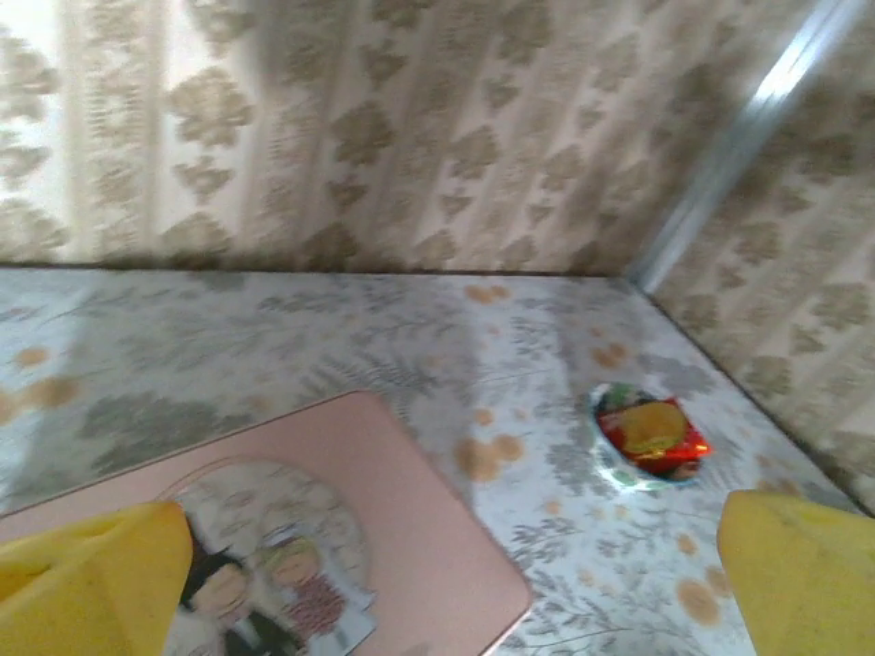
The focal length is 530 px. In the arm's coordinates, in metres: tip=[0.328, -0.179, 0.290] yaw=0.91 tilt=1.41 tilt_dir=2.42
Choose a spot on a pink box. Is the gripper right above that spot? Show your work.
Pink box: at (412, 548)
Spot straight below the gripper: below the image
Gap right in the image ≈ 0.048 m
Gap up in the image ≈ 0.113 m
Image right, in the arm's axes = (cos(yaw), sin(yaw)) = (cos(0.91), sin(0.91)) = (0.614, 0.790)
Image up, in the arm's axes = (-sin(yaw), cos(yaw)) = (-0.790, 0.614)
Move = gap right × image right + gap up × image up = 0.048 × (0.614, 0.790) + 0.113 × (-0.790, 0.614) = (-0.060, 0.107) m
Target = tip + move = (0.328, -0.179) + (-0.060, 0.107) = (0.268, -0.072) m
Length of the move = √((-0.060)² + 0.107²) = 0.123 m
Lined up (within 0.02 m)? 0.123 ≥ 0.02, so no
